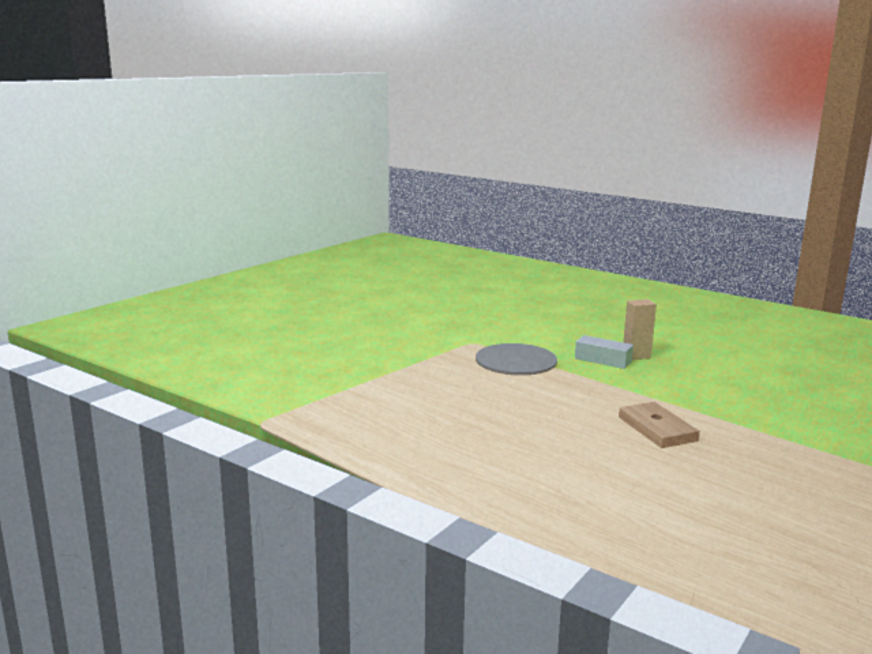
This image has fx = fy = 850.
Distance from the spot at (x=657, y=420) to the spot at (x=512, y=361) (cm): 21.2
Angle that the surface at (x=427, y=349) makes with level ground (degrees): 1
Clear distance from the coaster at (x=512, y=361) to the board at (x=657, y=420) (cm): 13.2
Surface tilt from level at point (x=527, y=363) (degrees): 0
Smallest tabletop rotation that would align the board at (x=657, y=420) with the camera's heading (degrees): 21
